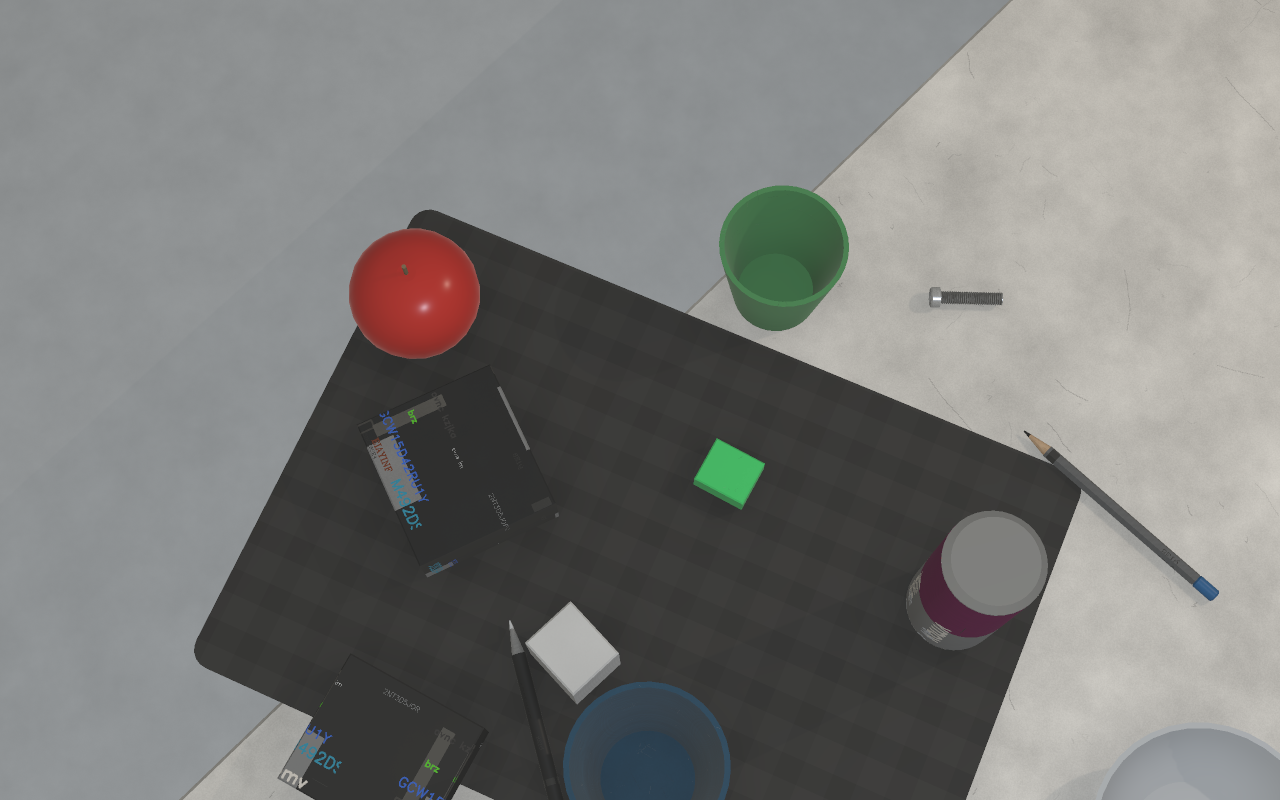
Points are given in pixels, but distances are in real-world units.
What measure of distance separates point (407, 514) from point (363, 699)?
105 millimetres

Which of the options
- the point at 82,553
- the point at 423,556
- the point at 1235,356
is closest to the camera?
the point at 423,556

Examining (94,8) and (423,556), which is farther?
(94,8)

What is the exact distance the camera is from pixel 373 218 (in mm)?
1895

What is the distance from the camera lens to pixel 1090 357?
101.7 centimetres

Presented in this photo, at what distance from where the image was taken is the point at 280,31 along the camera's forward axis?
6.432ft

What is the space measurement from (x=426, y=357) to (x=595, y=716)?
244 mm

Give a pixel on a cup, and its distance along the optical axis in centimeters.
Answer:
[782,254], 103.3 centimeters

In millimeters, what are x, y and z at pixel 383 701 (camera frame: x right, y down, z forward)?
(-141, 165, 934)

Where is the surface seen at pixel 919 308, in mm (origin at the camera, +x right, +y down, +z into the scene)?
(169, -55, 1027)

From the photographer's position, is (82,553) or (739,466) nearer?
(739,466)

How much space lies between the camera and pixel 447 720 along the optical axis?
3.054 ft

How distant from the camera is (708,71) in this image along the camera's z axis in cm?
194.1

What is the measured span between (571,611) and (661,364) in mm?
170

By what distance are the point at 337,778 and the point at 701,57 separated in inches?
47.55

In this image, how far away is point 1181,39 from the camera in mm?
1075

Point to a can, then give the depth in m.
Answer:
(976, 580), 0.843 m

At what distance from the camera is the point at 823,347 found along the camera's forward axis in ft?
3.349

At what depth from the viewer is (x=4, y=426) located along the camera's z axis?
1.832 meters
